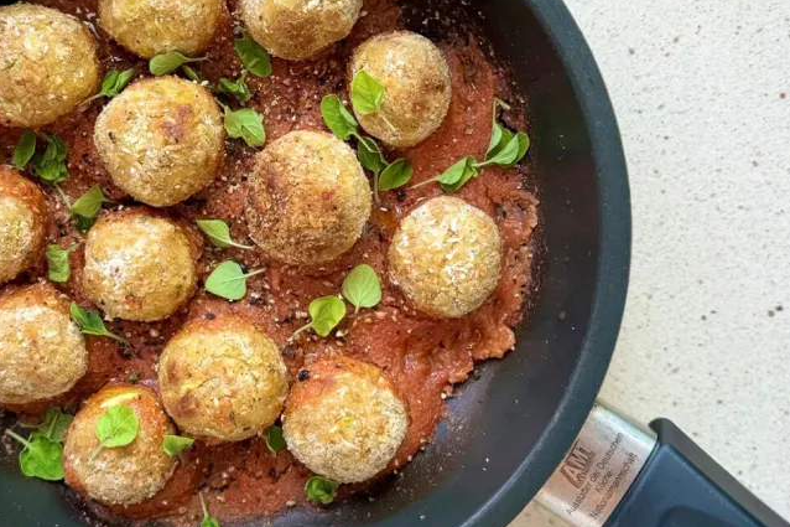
Q: How far is the red sauce in pan from me, looking through this camera (meters)? Just the number.
A: 0.435
Q: the breaded meatball at x=306, y=199, width
Measure in meters. Just the number.
A: 0.044
Q: Q: distance between the metal label on handle at x=597, y=470 and the breaded meatball at x=306, y=199 (meters)? Just the number.
A: 0.132
Q: What's the biggest dimension of the metal label on handle (meters)? Just the number.
A: 0.039
